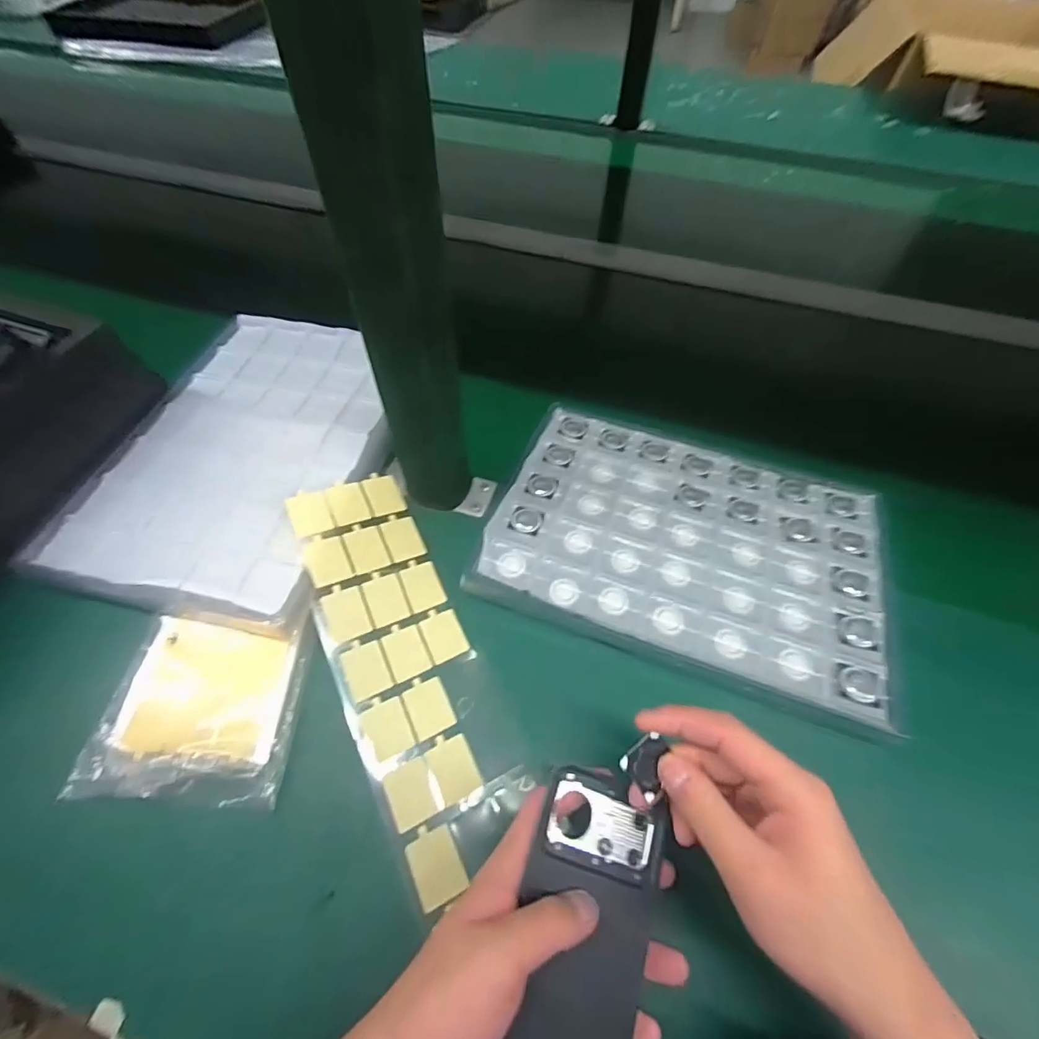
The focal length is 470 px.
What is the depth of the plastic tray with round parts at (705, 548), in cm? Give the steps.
Edge pixels: (461, 581), (898, 727)
Physical size ≈ 38.5 cm
Apparent size = √((898 - 461)² + (727 - 581)²) = 461 px
Depth = focal length · physical size / apparent size = 470 · 38.5 / 461 = 39.3 cm
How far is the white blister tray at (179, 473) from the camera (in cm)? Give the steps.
Edge pixels: (360, 336), (115, 601)
Physical size ≈ 31.3 cm
Apparent size = √((360 - 115)² + (601 - 336)²) = 361 px
Depth = focal length · physical size / apparent size = 470 · 31.3 / 361 = 40.8 cm
